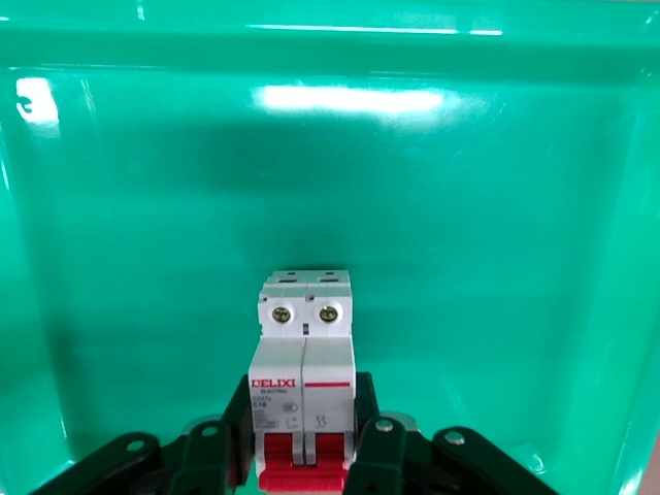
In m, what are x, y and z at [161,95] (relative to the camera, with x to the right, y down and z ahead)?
(-0.074, -0.066, 0.171)

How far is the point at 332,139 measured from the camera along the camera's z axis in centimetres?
17.8

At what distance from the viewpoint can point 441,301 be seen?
0.203m

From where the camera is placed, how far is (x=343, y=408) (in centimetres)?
13.5

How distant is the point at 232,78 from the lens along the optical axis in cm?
16.9

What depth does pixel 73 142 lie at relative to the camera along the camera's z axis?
0.176 m

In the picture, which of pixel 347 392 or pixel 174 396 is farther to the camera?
pixel 174 396

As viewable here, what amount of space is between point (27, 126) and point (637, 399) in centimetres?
31.6

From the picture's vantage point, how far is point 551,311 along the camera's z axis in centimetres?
20.6

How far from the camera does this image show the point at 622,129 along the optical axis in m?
0.178

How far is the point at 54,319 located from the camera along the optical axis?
7.93 inches

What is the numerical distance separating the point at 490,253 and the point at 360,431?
4.50 inches

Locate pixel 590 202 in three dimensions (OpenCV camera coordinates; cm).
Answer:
(12.3, -2.2, 18.8)

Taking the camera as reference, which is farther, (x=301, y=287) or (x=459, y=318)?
(x=459, y=318)

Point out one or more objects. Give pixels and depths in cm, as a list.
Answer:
- breaker (303, 361): 13.9 cm

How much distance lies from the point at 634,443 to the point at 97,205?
0.958ft

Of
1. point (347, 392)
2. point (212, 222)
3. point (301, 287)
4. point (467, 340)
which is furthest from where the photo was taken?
point (467, 340)

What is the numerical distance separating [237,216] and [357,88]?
3.10 inches
